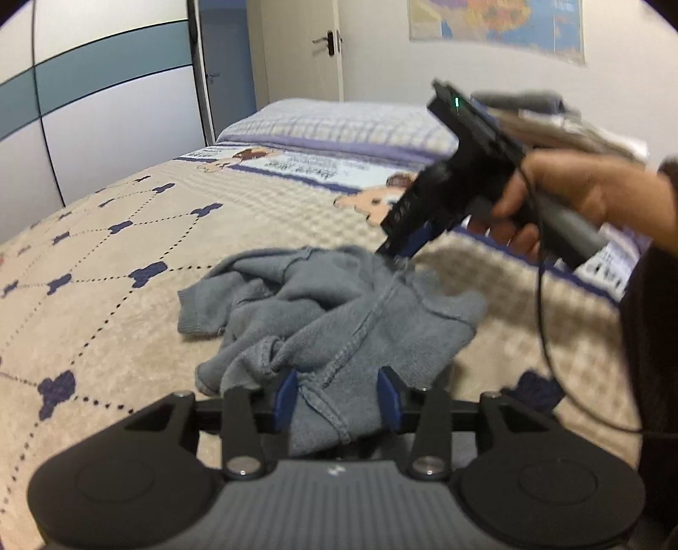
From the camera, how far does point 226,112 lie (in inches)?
114.43

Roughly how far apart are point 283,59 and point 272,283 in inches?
93.44

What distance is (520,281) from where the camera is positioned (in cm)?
30.2

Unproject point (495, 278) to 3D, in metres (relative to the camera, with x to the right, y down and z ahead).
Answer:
(0.172, -0.021, 0.311)

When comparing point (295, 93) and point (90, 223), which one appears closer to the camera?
point (90, 223)

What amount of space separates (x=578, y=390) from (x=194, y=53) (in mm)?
1975

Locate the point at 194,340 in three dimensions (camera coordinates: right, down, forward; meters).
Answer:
(-0.127, 0.038, 0.264)

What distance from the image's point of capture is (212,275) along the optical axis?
0.309m

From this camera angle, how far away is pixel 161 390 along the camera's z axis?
218 mm

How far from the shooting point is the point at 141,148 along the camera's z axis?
1269 mm

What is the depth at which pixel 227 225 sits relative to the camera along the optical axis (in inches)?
18.11

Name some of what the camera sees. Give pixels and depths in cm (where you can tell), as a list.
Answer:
- plaid pillow (339, 123): 80.2 cm
- crumpled sweater (331, 321)

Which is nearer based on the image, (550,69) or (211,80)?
(550,69)

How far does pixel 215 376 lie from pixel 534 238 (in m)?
0.243

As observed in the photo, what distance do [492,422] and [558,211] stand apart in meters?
0.194

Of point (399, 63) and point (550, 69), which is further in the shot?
point (399, 63)

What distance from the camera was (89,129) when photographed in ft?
3.322

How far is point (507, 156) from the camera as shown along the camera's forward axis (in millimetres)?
187
